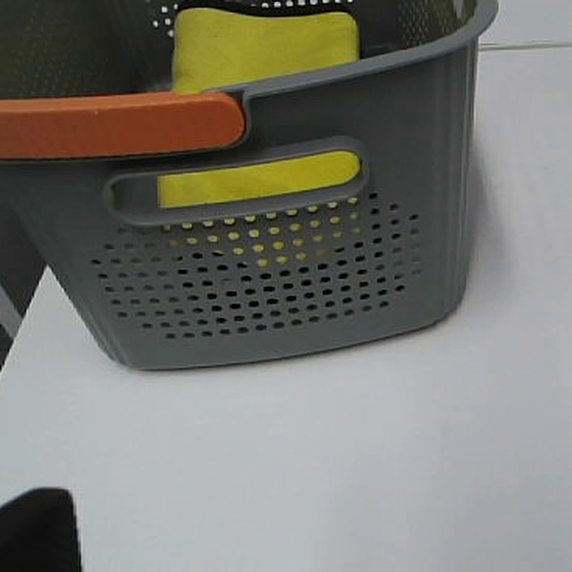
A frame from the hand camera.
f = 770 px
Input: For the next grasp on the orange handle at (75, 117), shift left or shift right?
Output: Left.
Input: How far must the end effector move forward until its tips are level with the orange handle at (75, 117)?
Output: 22.1 cm.
